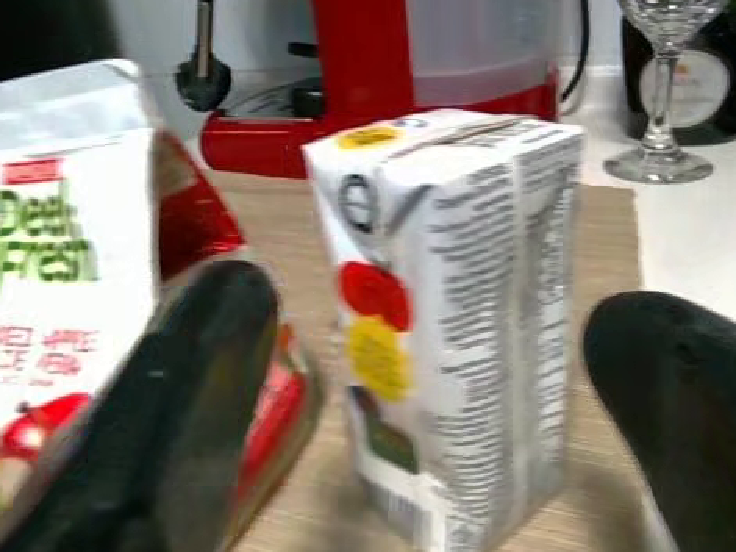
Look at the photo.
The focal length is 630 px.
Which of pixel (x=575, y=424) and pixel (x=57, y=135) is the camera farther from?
Pixel (x=575, y=424)
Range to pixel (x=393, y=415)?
5.2 inches
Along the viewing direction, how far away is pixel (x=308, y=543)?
6.0 inches
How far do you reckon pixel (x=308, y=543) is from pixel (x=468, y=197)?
3.7 inches
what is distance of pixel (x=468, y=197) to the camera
4.1 inches
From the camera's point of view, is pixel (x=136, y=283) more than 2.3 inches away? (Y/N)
Y
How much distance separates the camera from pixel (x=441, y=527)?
5.3 inches
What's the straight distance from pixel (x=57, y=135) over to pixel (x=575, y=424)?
5.9 inches
